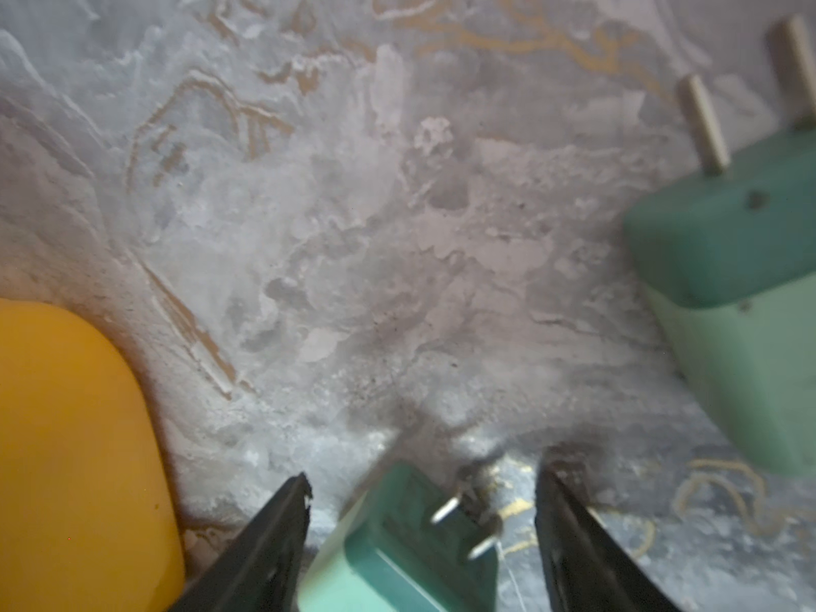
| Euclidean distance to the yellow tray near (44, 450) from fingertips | 0.107 meters |
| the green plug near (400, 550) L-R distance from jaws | 0.007 meters left |
